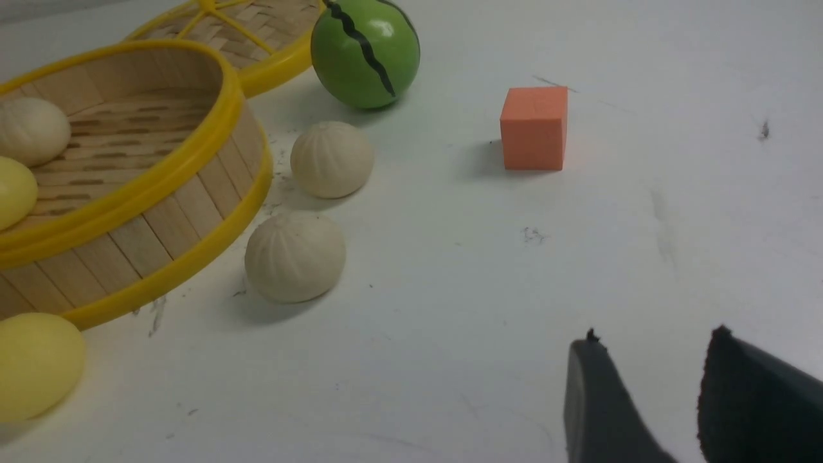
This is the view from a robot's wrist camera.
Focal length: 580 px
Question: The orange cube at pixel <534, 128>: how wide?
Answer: 36 mm

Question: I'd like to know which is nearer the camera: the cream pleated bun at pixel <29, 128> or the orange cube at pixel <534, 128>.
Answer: the orange cube

